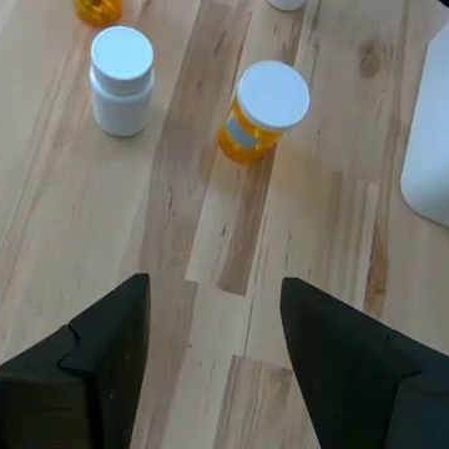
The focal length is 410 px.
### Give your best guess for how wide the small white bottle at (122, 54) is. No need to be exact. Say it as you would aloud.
Four centimetres

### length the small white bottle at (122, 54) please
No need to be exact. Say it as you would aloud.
Seven centimetres

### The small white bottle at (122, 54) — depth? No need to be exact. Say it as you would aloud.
Twenty-three centimetres

